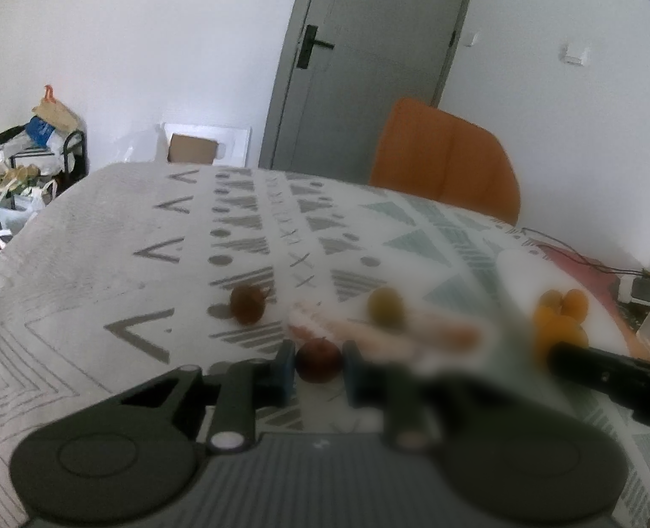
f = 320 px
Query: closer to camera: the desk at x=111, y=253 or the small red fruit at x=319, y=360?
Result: The small red fruit.
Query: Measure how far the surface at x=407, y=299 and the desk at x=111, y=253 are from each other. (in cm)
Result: Around 24.1 cm.
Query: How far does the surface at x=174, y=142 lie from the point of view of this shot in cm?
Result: Around 133.9 cm.
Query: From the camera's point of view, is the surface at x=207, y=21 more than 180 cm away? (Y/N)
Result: N.
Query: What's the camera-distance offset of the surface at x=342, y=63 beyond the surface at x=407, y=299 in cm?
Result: Around 107.0 cm.
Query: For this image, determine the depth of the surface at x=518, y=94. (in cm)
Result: Around 96.8 cm.
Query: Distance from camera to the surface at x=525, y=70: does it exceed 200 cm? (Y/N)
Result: N.
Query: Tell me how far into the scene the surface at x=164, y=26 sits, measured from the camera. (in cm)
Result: Around 101.8 cm.
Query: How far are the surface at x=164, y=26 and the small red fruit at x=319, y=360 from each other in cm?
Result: Around 164.7 cm.
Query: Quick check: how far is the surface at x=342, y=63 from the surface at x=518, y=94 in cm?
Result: Around 82.9 cm.
